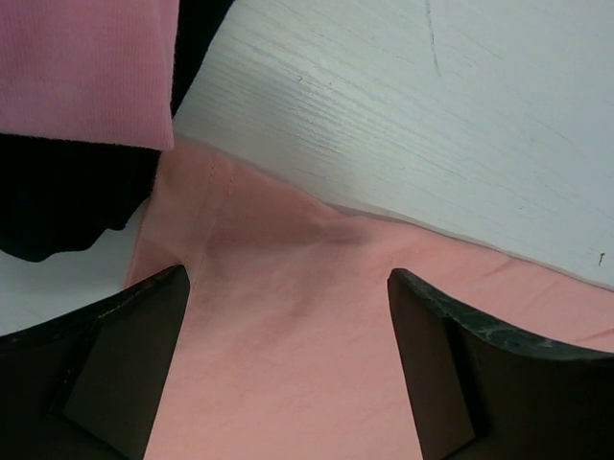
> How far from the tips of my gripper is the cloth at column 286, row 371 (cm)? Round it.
~7 centimeters.
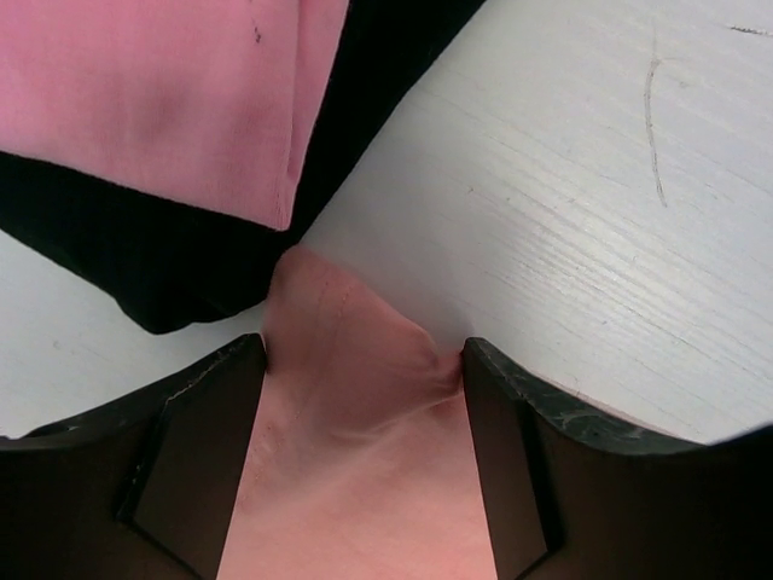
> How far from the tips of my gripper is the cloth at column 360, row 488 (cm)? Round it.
~6 centimeters.
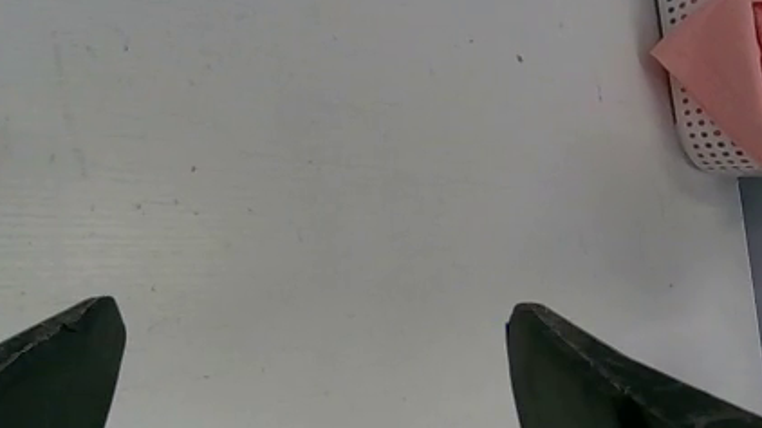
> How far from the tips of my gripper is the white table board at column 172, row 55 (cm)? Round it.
~23 centimeters.
